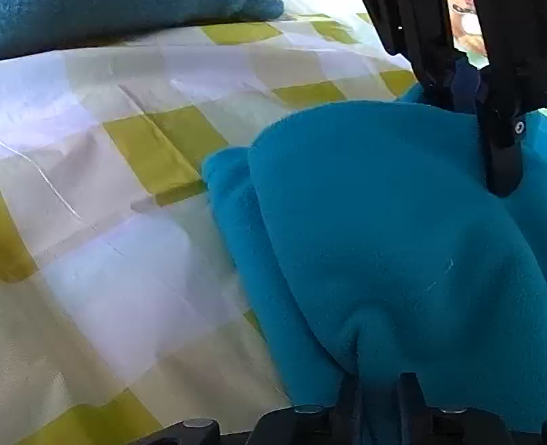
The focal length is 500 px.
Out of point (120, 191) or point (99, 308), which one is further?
point (120, 191)

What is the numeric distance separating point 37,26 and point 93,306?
15.8 centimetres

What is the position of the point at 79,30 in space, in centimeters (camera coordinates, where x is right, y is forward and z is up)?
(-11.2, 25.6, 10.7)

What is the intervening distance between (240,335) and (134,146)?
97 millimetres

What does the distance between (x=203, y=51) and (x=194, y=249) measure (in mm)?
137

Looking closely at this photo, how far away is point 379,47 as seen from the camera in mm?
419

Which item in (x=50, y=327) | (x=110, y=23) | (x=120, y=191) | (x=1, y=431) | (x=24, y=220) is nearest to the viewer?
(x=1, y=431)

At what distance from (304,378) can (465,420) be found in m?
0.062

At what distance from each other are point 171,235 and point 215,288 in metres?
0.028

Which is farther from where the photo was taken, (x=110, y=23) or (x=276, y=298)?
(x=110, y=23)

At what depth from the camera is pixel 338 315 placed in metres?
0.138

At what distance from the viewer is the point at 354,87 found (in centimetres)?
33.5

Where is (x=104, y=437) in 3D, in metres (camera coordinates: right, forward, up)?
(-0.051, 0.130, -0.059)

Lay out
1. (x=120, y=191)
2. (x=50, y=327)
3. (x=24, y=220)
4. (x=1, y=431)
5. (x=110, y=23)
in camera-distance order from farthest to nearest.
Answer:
(x=110, y=23) > (x=120, y=191) > (x=24, y=220) > (x=50, y=327) > (x=1, y=431)

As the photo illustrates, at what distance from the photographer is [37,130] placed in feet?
0.651

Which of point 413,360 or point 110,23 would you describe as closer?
point 413,360

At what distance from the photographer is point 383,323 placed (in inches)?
5.25

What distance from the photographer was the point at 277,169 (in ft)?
0.595

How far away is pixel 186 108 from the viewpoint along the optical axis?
9.66 inches

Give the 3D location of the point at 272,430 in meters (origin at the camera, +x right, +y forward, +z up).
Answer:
(-0.001, 0.084, -0.036)

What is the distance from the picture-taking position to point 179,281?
7.08 inches

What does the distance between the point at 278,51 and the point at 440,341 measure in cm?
23.4

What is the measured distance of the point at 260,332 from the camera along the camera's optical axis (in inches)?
6.96
